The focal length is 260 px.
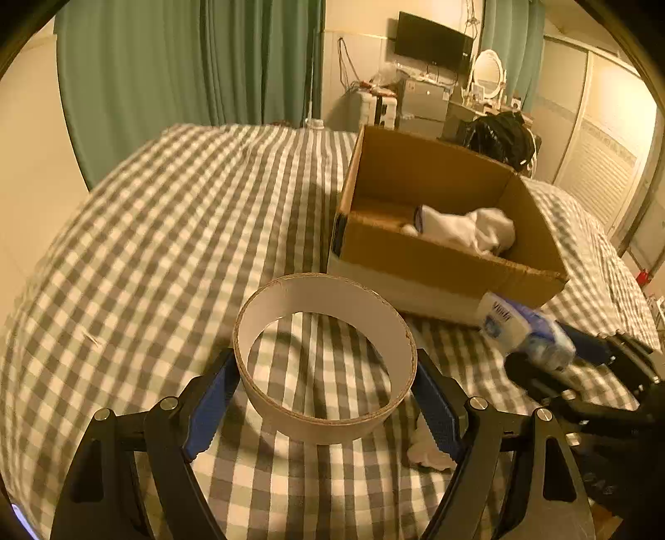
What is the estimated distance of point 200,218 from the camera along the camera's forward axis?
0.21 m

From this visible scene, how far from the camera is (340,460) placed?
4.74 inches

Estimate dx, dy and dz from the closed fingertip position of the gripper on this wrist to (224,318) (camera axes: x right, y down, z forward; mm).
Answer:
(-61, -12, 21)

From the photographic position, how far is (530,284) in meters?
0.15

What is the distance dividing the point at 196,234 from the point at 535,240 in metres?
0.33

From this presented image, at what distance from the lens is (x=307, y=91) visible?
1.62 m

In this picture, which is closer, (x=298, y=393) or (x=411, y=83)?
(x=298, y=393)

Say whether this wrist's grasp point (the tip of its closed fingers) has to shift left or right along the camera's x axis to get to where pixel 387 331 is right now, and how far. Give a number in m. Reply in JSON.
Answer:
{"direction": "right", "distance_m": 0.032}

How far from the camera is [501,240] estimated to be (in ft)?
0.75

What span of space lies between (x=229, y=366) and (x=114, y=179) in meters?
0.20

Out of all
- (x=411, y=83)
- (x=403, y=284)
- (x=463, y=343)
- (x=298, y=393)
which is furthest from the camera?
(x=411, y=83)

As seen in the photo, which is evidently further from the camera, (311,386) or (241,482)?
(311,386)

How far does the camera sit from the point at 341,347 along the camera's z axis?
0.628ft

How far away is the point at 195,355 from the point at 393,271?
13.7 centimetres

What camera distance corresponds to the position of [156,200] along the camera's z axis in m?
0.18

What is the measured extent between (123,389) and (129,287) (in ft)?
0.23

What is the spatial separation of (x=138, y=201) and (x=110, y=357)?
13.1 cm

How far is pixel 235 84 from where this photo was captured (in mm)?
1436

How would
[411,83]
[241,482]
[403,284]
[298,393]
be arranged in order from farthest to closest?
[411,83]
[403,284]
[298,393]
[241,482]

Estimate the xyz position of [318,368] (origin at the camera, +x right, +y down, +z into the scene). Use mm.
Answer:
(-3, 56, 162)

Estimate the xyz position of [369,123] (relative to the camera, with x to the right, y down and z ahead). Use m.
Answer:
(0.312, -1.062, 1.447)

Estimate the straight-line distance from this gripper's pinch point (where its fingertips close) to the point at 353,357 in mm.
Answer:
69

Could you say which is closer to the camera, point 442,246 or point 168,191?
point 442,246

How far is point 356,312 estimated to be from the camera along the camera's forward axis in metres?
0.13

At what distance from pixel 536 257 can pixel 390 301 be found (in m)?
0.17

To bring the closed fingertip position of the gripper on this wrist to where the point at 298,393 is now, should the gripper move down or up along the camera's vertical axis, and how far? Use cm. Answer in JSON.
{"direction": "down", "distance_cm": 2.9}

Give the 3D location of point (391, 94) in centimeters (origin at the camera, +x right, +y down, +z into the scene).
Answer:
(45.8, -125.7, 131.5)
